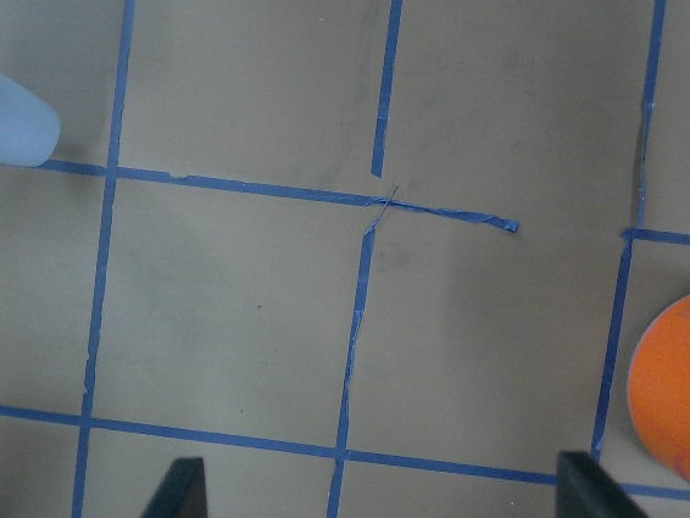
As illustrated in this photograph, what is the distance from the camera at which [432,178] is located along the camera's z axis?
0.520 m

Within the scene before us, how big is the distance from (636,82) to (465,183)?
0.178 m

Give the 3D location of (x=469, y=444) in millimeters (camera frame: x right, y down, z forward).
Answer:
(117, 174, 531)

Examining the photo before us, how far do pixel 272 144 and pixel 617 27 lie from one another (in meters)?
0.328

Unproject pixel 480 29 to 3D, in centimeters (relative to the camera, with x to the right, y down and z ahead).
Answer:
(12.2, -20.7, 51.4)

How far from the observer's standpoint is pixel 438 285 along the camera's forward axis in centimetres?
52.5

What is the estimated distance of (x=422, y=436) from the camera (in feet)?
1.743

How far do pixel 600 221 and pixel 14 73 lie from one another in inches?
21.92

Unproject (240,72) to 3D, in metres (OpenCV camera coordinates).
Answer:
(-0.095, -0.171, 0.517)

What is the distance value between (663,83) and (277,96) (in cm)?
34.9

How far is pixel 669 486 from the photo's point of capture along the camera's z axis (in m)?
0.532

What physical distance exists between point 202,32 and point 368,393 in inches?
14.41

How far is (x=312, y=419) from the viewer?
0.531 m

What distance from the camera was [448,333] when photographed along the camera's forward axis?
0.527 m

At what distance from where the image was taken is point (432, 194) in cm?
52.1

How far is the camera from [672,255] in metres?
0.522

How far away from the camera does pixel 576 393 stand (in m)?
0.529
